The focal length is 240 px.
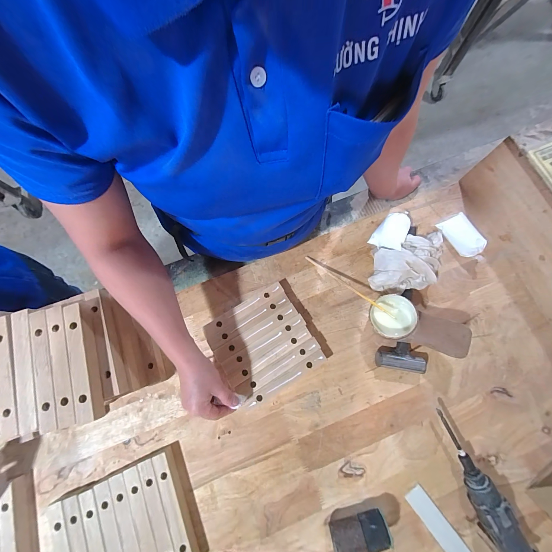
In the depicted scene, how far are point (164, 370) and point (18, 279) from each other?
0.38m

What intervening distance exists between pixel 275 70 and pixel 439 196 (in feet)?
1.74

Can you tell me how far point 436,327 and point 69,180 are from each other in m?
0.57

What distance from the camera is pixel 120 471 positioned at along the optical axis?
41.6cm

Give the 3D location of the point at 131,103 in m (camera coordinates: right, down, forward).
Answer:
(-0.100, -0.119, 0.166)

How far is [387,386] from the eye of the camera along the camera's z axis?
1.541ft

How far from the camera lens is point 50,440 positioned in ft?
1.46

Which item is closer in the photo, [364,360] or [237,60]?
[237,60]

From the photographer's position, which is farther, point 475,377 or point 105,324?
point 475,377

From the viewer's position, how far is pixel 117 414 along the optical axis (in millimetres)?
456

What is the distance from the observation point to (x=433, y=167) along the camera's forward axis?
1.935 ft

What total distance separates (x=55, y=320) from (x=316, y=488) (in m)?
0.52

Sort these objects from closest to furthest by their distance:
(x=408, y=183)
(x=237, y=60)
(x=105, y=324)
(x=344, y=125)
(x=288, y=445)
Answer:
1. (x=237, y=60)
2. (x=344, y=125)
3. (x=105, y=324)
4. (x=288, y=445)
5. (x=408, y=183)

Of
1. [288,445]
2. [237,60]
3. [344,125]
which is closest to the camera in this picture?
[237,60]

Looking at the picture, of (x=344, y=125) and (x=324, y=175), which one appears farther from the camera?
(x=324, y=175)

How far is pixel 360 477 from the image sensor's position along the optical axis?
1.424 ft

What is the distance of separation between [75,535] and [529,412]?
0.82 metres

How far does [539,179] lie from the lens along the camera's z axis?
40.9cm

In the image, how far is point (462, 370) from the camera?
472mm

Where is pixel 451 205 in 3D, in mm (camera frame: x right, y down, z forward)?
(396, -159, 545)

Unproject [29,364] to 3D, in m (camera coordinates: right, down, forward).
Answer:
(-0.369, 0.133, 0.360)

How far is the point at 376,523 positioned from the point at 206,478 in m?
0.29

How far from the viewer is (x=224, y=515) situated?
418mm
